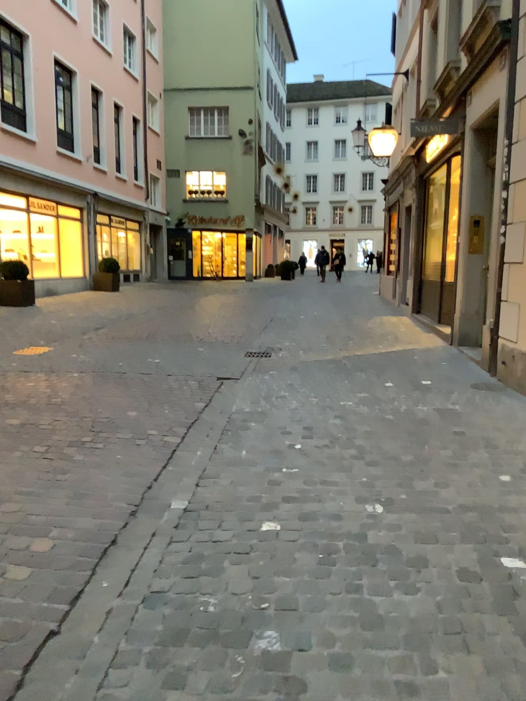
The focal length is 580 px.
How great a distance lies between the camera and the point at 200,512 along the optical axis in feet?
9.31

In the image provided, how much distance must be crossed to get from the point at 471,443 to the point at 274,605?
2145 mm

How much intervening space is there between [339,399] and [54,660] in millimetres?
3330

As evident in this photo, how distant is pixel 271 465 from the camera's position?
3.45 metres

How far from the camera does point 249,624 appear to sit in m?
1.98

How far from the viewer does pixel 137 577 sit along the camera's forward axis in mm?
2268

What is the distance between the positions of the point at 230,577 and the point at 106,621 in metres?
0.49

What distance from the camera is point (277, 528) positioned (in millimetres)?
2662

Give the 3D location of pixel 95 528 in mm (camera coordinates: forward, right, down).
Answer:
(2637, -757, 848)

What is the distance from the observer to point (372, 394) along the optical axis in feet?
16.4

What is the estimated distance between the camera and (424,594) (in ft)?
7.01

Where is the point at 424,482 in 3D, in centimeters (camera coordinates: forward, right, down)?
(316, 89, 76)

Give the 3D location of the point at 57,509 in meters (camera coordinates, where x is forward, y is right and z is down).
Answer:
(2.80, -0.99, 0.81)

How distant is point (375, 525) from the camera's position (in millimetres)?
2676

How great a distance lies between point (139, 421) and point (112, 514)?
1450mm

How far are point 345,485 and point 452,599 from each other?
3.58ft

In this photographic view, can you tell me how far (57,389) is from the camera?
4.86 meters
